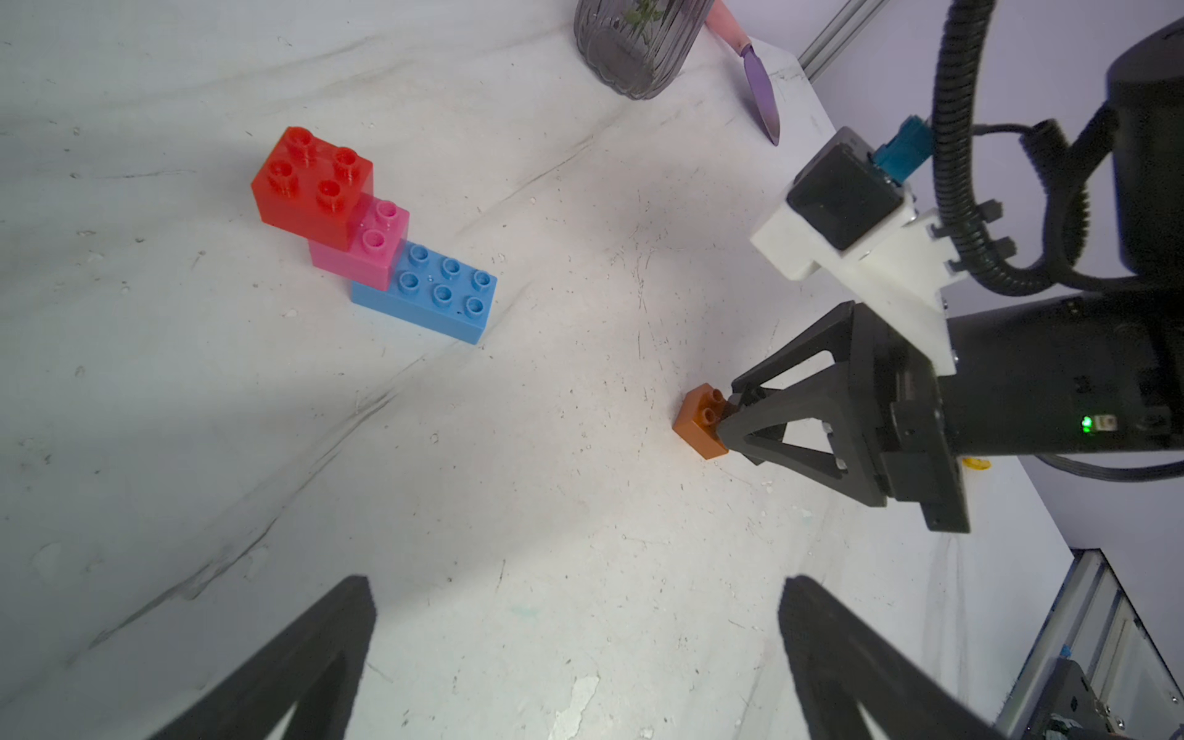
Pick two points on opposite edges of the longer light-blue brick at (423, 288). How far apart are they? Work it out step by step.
Physical span ≈ 3.6 cm
Edges: (412, 323), (437, 252)
Span in the image = √((437 − 412)² + (323 − 252)²) = 75 px
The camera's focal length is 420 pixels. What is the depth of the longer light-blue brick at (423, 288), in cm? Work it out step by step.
Depth = focal length × physical span / span in the image = 420 × 3.6 / 75 = 20.2 cm
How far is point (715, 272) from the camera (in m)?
0.35
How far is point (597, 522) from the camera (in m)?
0.22
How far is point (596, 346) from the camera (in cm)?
26.3
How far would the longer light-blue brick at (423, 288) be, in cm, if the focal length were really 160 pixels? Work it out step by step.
Depth = focal length × physical span / span in the image = 160 × 3.6 / 75 = 7.7 cm
